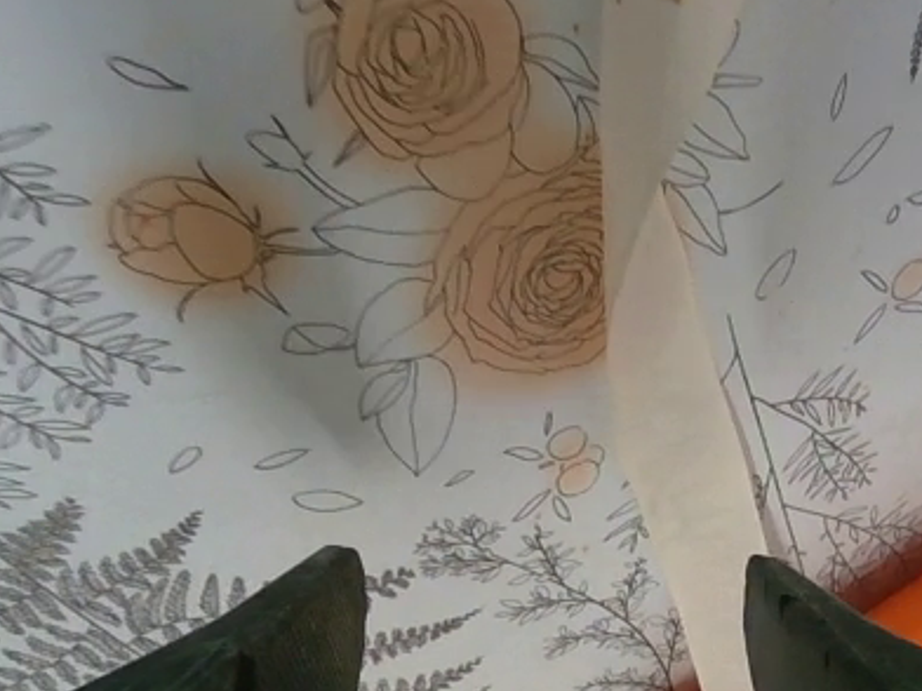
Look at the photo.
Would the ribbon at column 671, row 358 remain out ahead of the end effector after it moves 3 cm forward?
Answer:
Yes
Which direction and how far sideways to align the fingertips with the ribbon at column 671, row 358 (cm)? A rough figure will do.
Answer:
Right 2 cm
